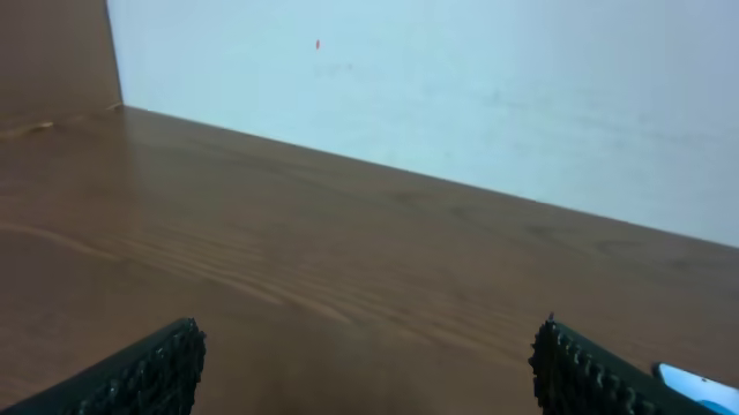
**Question:** how far do the fingers have to go forward to get to the phone
Give it in cm. Use a full sentence.
**Answer:** The forward distance from the fingertips along the tool axis to the phone is 14.0 centimetres.

**Question:** What left/right and up/down correction puts the phone dead ahead of the jaws? Give it in cm. Use a full sentence.
**Answer:** For a straight-on approach to the phone, shift the end effector 28.2 centimetres right and 20.2 centimetres down.

